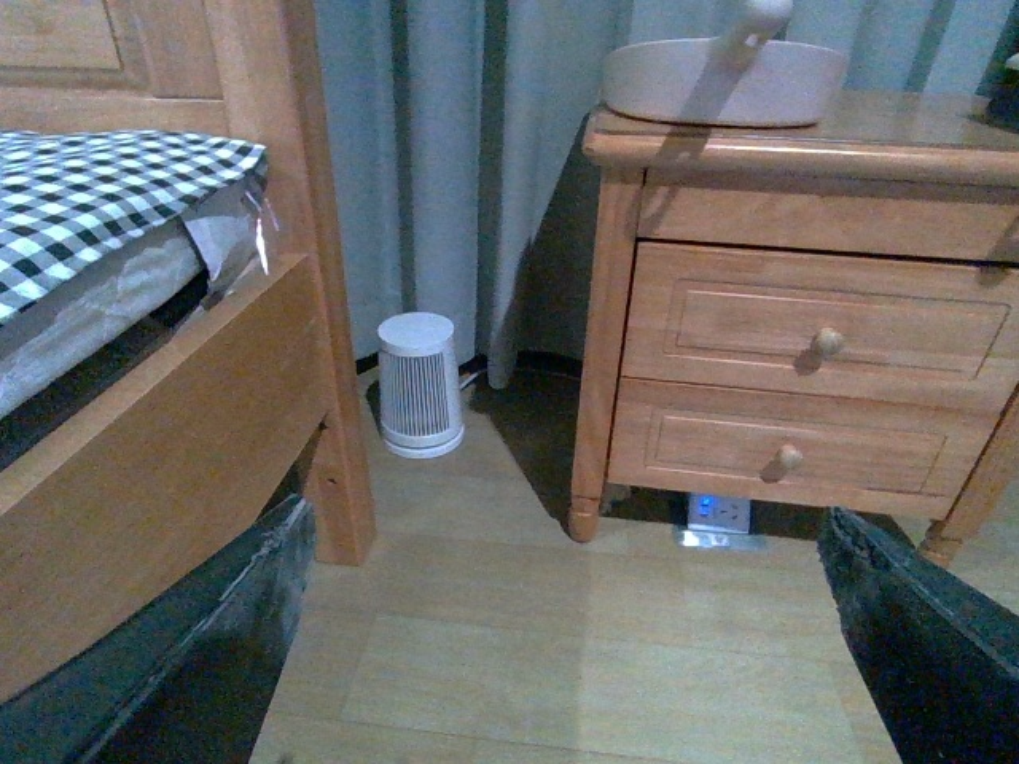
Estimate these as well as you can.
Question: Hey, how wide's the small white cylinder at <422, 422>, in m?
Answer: Just about 0.110 m.

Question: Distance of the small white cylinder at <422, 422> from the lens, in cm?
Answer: Depth: 92.5 cm.

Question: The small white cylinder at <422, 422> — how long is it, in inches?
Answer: I'd say 8.4 in.

